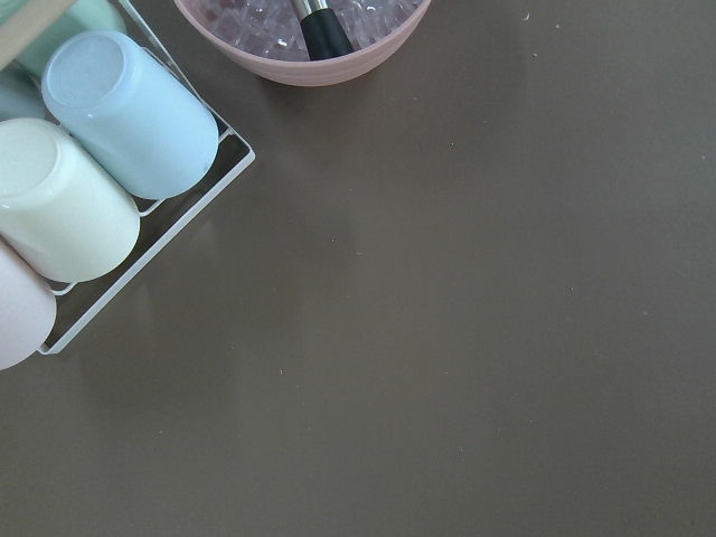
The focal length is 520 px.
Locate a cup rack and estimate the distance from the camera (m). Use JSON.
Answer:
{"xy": [149, 256], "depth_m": 0.412}

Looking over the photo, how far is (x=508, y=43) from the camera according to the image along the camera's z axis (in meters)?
0.433

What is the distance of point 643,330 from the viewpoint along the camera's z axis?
402 millimetres

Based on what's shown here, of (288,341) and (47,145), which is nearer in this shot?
(47,145)

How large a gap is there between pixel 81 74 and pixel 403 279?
0.252m

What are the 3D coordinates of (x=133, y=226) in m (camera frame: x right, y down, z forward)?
(-0.144, -0.029, 0.333)

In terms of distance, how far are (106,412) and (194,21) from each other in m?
0.292

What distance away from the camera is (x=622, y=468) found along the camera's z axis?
390 mm

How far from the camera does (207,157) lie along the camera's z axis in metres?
0.331

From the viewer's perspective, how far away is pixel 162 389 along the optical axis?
402 millimetres

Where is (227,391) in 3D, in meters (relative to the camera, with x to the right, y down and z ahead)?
(-0.101, 0.092, 0.401)

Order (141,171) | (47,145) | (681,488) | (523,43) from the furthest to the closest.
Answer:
(523,43), (681,488), (141,171), (47,145)

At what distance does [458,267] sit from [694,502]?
0.247 m

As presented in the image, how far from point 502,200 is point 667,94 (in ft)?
0.539

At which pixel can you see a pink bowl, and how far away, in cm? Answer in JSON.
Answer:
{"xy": [302, 33], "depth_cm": 35.8}

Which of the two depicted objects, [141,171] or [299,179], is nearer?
[141,171]

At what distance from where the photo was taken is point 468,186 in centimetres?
41.8

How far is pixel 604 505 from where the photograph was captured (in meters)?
0.387

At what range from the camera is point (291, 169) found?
42.2cm
